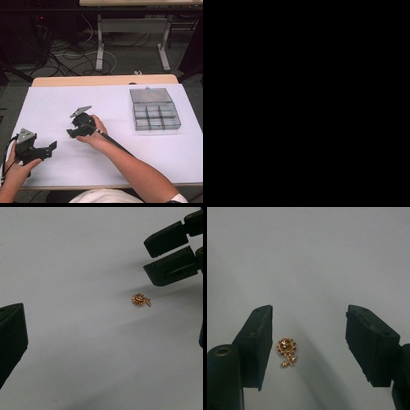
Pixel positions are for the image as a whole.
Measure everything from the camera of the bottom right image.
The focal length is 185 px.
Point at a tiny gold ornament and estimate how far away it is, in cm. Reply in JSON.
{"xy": [287, 352], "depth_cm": 13.9}
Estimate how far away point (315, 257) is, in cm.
18.8
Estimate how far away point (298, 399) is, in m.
0.123
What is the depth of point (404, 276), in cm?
16.8
